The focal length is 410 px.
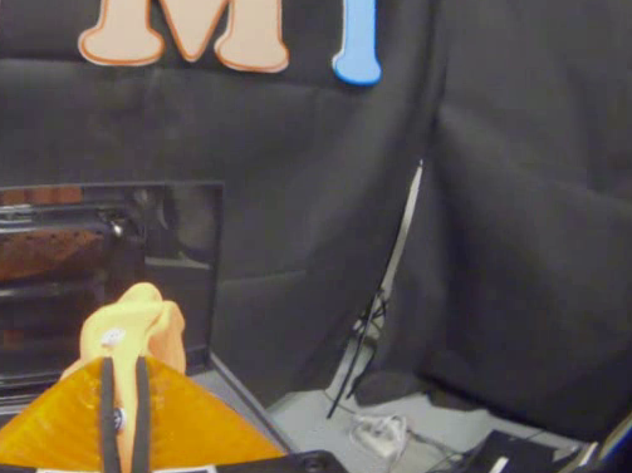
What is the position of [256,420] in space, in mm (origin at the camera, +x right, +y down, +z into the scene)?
(-38, 201, 359)

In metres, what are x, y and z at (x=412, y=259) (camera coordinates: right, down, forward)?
(0.277, 0.074, 1.137)

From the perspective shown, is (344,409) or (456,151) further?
(344,409)

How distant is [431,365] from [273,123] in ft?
3.31

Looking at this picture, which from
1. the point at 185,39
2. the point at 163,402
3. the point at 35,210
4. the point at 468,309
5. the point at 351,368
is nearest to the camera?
the point at 163,402

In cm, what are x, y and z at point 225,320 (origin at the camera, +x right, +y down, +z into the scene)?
(-15.6, 17.7, 73.1)

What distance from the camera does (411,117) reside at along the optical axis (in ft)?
2.90

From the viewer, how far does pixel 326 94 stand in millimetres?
677

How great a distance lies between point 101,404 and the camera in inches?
3.70

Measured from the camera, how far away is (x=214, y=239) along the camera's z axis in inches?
14.06

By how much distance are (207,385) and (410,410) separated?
1164mm

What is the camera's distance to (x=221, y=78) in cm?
52.1

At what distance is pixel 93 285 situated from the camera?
11.68 inches

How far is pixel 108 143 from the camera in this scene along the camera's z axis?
0.45 metres

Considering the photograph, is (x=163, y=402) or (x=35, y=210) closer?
(x=163, y=402)

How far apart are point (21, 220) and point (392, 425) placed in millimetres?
1247

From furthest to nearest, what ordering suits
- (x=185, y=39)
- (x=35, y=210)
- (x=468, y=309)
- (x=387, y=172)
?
(x=468, y=309) > (x=387, y=172) > (x=185, y=39) > (x=35, y=210)

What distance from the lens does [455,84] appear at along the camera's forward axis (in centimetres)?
93.3

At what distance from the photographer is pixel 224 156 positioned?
0.58 m

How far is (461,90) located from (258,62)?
609mm

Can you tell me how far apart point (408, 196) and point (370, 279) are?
0.24 meters

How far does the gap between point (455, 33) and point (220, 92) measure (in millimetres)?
718
